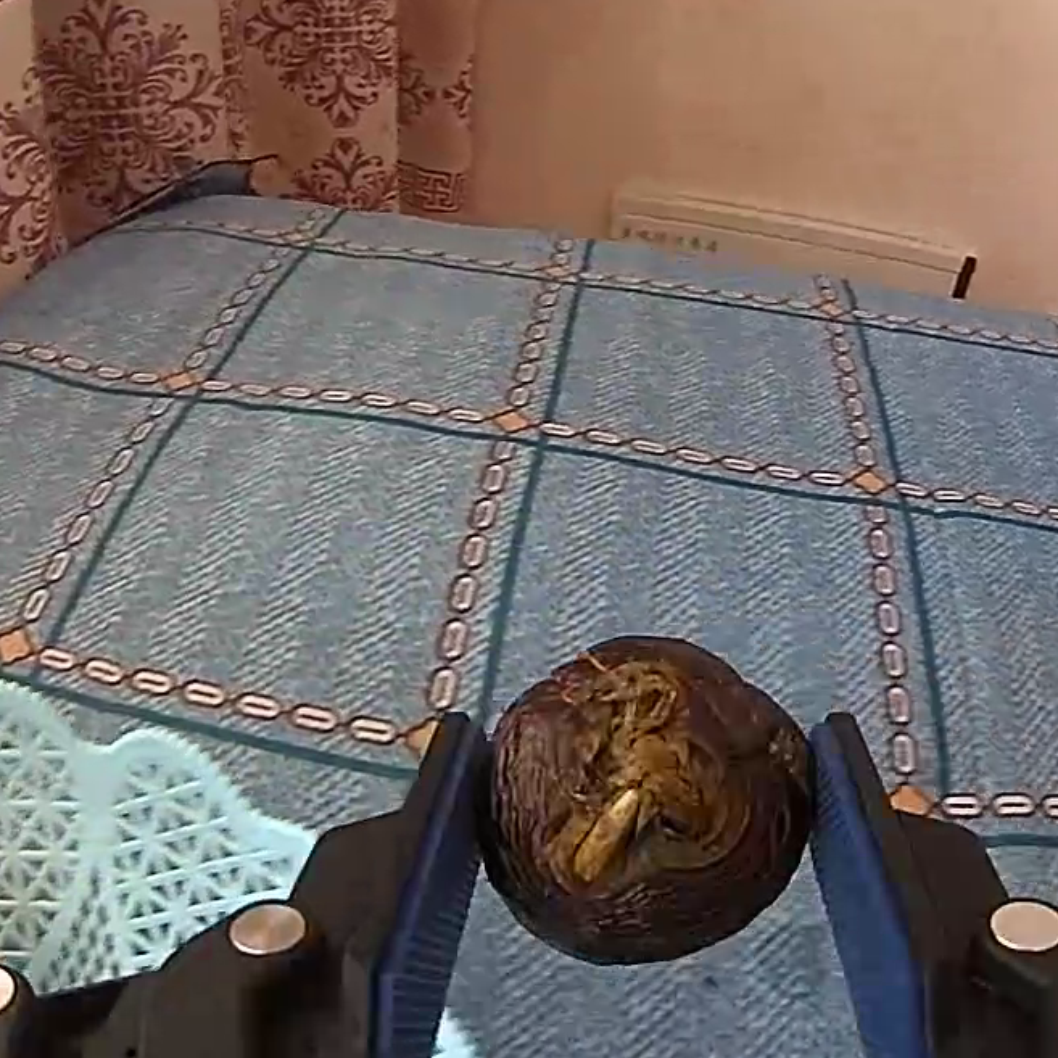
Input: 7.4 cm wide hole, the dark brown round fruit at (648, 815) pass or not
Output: Yes
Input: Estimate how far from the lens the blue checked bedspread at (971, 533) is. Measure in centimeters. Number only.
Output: 32.9
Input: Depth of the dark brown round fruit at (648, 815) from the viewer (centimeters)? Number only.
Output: 9.8
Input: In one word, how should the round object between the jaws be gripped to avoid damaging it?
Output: Gently
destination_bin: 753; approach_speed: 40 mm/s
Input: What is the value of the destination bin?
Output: The value of the destination bin is 753.
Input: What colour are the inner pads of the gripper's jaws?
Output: The inner pads of the gripper's jaws are blue.
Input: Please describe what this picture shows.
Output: A two-jawed gripper holds a round, dark brown object with a fibrous, lighter brown patch above a blue-grey checked fabric surface, with a pale lattice item at the left and a patterned curtain and a plain wall in the background.
